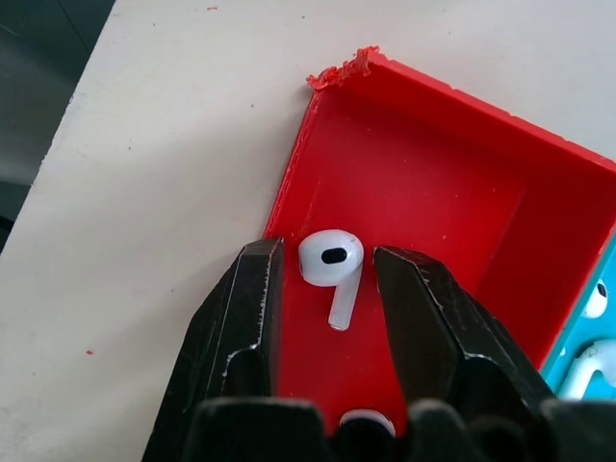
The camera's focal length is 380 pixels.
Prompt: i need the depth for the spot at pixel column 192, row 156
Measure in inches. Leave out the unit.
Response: 4.0

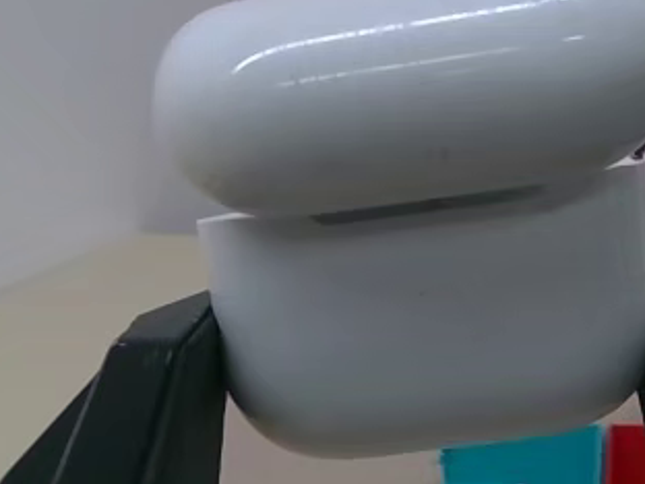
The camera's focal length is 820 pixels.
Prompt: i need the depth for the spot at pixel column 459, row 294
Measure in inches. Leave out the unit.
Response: 3.3

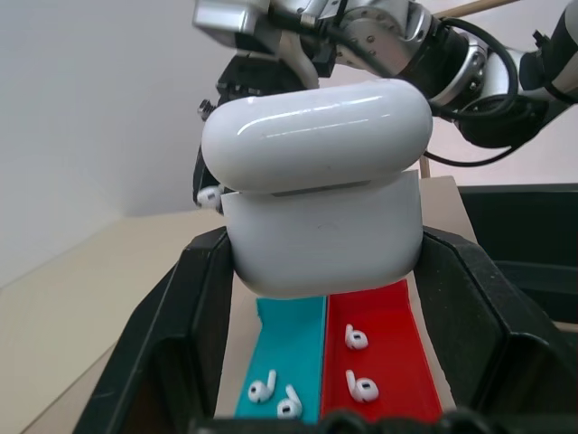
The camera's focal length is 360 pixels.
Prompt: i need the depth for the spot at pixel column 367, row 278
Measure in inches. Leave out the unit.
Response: 3.5

